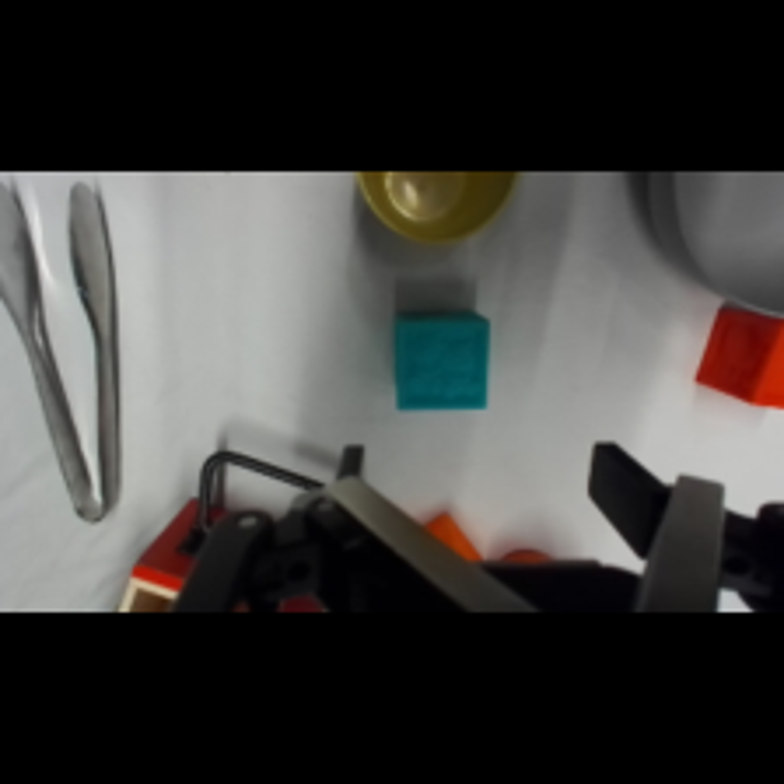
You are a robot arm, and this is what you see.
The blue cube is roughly 5.5 cm across.
